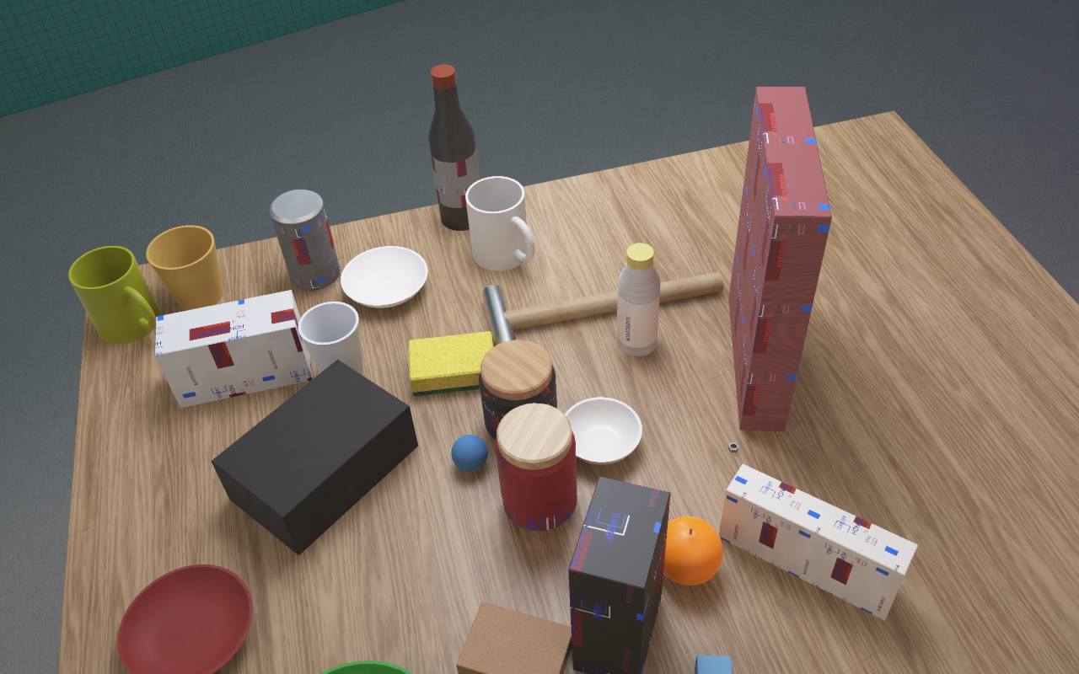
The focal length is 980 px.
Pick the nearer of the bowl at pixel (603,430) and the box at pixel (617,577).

The box is nearer.

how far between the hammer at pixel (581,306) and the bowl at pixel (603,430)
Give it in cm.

I get 18 centimeters.

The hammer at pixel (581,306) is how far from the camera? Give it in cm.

It's about 120 centimeters away.

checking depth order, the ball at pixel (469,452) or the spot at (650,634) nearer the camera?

The spot at (650,634), by the look of it.

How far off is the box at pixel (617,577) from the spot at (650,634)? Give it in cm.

Best guess: 17 centimeters.

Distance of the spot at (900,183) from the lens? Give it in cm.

About 137 centimeters.

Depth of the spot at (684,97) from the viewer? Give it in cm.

It's roughly 298 centimeters from the lens.

